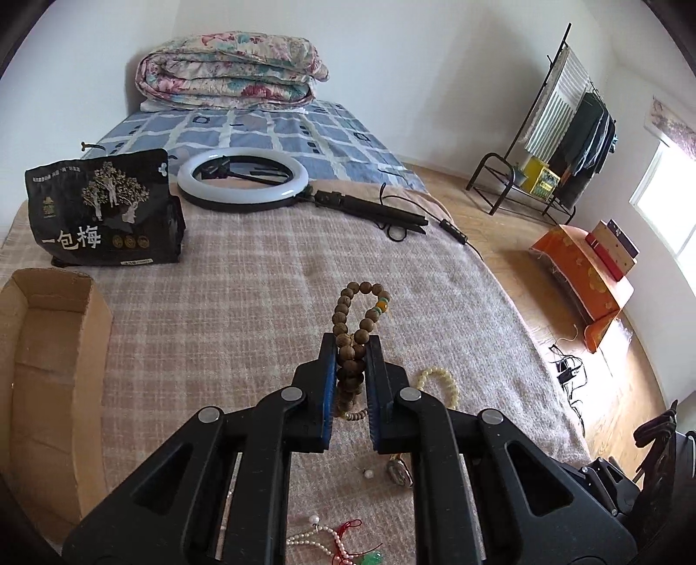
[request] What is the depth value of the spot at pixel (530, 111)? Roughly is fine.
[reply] 49 in from the camera.
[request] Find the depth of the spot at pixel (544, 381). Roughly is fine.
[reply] It's roughly 13 in from the lens.
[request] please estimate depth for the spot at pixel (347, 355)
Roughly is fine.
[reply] 4 in or so.
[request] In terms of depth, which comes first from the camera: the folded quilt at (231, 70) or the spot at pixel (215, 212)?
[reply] It looks like the spot at pixel (215, 212) is nearer.
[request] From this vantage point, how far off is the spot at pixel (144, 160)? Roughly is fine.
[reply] Looks like 8 in.
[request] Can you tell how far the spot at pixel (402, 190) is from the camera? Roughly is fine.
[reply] 24 in, roughly.
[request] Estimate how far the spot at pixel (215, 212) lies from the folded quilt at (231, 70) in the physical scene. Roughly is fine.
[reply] Estimated: 30 in.
